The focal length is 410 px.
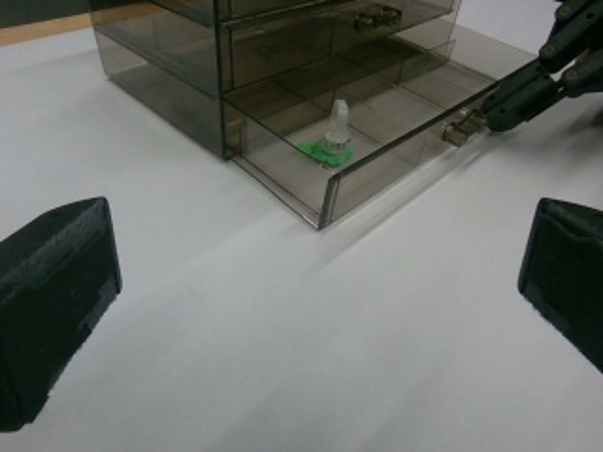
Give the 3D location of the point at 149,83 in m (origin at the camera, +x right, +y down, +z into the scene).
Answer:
(-0.088, -0.083, 0.233)

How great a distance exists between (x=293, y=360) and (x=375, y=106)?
0.19m

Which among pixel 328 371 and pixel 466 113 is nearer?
pixel 328 371

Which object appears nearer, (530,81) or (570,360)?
(570,360)

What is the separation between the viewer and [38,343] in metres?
0.06

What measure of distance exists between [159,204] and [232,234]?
0.132 feet

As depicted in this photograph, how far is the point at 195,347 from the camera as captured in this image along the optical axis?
0.453ft

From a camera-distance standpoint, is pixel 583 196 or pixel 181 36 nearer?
pixel 181 36

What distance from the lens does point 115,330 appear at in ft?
0.46

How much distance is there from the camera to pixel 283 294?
0.517 ft

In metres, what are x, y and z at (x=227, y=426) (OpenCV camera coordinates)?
(-0.022, 0.060, 0.121)

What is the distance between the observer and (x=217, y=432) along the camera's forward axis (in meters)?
0.12

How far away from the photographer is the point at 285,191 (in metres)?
0.20

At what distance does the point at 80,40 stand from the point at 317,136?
229 mm

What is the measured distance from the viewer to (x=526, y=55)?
0.29 metres

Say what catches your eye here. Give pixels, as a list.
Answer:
- bottom drawer (381,142)

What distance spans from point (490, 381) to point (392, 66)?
22.3 cm

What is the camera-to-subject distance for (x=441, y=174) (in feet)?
0.74
